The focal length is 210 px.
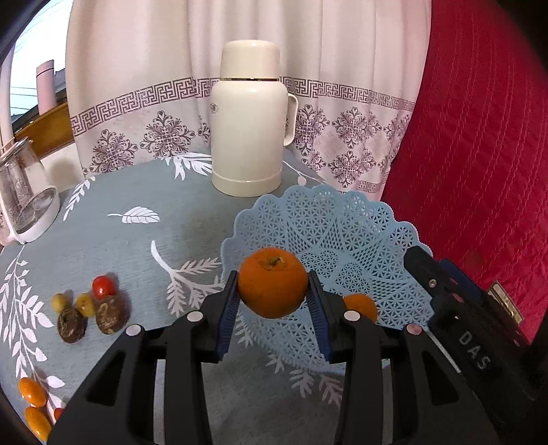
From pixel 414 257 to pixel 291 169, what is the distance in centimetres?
32.6

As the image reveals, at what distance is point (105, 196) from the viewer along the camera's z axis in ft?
1.017

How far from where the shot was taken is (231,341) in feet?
0.540

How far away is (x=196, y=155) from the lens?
42.8 centimetres

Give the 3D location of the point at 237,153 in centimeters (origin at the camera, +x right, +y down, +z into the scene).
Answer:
(-5.1, -10.5, 29.7)

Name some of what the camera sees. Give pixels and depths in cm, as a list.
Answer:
- orange (273,282): 10.0 cm
- worktop (136,246): 23.4 cm
- blue lattice basket (342,239): 25.7 cm

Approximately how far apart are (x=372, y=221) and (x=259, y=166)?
18.4 centimetres

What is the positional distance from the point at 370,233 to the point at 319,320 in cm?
19.5

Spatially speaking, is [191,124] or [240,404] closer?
[240,404]

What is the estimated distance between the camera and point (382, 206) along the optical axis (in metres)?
0.237

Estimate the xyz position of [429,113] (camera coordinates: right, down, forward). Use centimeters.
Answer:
(72.5, -51.0, 66.8)

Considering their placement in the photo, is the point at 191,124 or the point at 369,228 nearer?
the point at 369,228

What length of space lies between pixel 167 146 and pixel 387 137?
806mm

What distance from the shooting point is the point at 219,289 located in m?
0.206

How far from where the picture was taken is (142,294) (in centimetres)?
18.8

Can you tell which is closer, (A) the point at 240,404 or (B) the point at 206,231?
(A) the point at 240,404

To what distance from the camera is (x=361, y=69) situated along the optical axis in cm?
49.6

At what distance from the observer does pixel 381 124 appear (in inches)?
27.17
